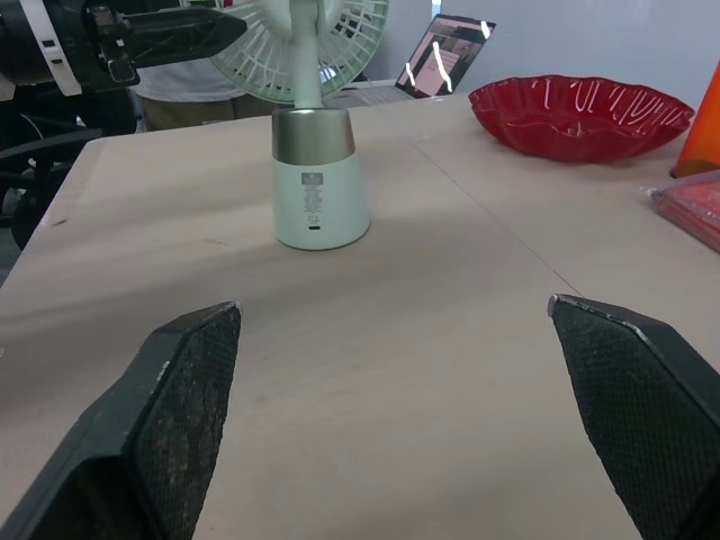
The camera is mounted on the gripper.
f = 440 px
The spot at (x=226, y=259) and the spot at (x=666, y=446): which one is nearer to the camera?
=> the spot at (x=666, y=446)
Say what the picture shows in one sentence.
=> The picture shows a tabletop in front of a robot gripper, with a small fan, a red dish and a few other items on or around it.
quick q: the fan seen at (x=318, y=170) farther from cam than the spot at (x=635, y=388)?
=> yes
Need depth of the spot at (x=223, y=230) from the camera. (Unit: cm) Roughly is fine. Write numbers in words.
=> thirty-eight centimetres
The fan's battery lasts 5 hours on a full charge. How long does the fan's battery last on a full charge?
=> 5 hours
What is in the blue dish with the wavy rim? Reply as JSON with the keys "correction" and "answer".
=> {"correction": "The dish with the wavy rim is red, not blue.", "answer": "Nothing can be seen in it from this angle."}
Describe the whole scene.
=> A pale table is seen from between two dark gripper fingers, with a light green fan standing towards the back. A red dish with a wavy rim sits on the right, near an orange object and something red in clear wrapping. Another dark robotic gripper reaches in from the upper left, and an open laptop is in the background.
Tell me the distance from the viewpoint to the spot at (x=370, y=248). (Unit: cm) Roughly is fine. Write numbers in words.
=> thirty-five centimetres
